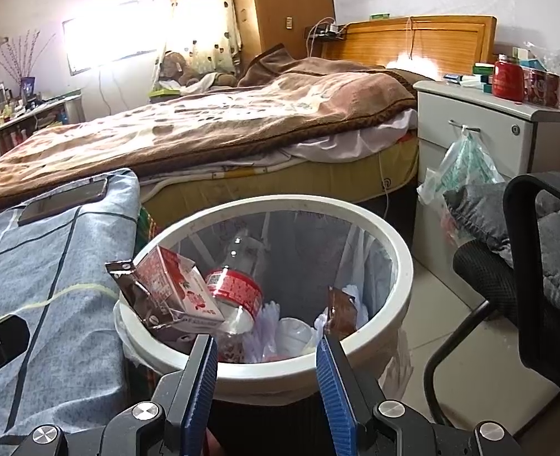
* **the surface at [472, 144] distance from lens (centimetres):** 68.8
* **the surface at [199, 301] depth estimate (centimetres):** 25.9
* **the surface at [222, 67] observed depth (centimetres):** 265.0
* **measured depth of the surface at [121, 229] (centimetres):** 37.9
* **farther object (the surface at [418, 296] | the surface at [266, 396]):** surface at [418, 296]
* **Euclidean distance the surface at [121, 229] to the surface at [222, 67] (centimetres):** 265.8
